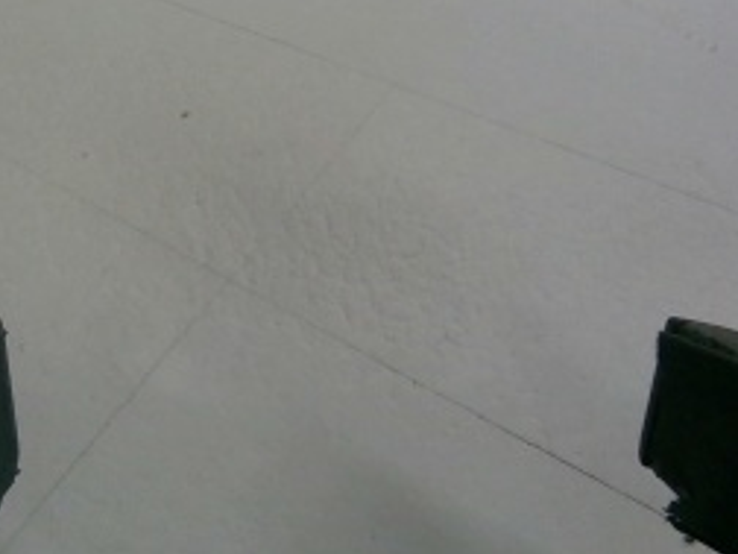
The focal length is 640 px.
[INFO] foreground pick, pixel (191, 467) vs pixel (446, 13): Pixel (191, 467).
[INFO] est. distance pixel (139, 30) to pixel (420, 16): 0.102 metres.
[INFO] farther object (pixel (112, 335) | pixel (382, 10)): Pixel (382, 10).
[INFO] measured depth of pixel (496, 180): 0.196 metres.
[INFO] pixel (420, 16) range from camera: 0.239 metres.
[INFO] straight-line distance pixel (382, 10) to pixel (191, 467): 0.178 metres.
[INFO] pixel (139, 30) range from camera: 0.225 metres.
